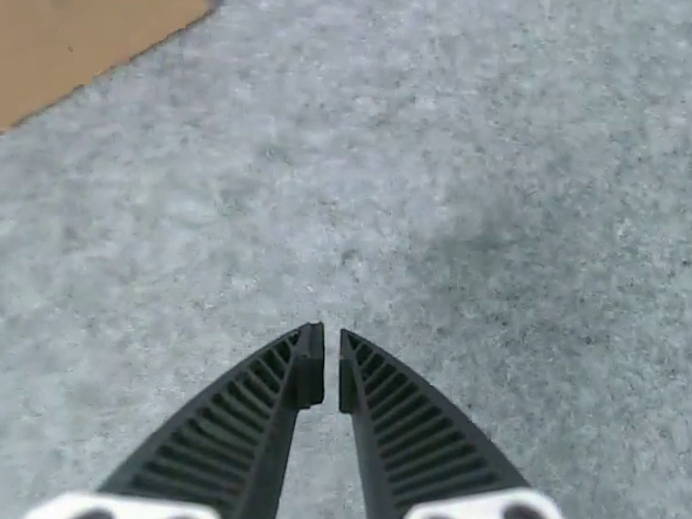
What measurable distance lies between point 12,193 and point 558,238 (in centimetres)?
25.8

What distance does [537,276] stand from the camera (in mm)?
231

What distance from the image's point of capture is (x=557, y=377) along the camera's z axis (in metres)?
0.22

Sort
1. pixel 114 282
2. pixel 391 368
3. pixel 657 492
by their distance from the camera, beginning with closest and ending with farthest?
1. pixel 391 368
2. pixel 657 492
3. pixel 114 282

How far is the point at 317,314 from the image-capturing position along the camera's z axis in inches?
9.22

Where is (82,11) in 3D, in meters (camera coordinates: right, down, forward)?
(-0.116, -0.110, 0.237)

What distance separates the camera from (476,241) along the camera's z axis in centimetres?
23.7

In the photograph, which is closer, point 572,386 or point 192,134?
point 572,386

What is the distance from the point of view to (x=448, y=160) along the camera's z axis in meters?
0.25

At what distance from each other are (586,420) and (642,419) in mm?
22

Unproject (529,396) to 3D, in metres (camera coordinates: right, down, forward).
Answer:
(0.076, 0.057, 0.219)

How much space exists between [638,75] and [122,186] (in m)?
0.25

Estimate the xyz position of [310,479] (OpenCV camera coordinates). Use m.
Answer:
(-0.014, 0.089, 0.217)

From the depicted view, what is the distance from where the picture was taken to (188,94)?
26.8 cm

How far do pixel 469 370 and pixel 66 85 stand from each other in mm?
237

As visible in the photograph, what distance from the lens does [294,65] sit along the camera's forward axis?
10.54 inches

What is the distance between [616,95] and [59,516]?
0.27m

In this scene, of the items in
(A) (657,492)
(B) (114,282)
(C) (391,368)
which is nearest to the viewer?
(C) (391,368)

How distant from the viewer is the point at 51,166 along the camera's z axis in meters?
0.26

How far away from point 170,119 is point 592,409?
0.23m

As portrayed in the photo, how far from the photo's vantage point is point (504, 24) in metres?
0.26

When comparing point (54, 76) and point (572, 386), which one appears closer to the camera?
point (572, 386)

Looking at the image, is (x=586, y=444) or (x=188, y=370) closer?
(x=586, y=444)
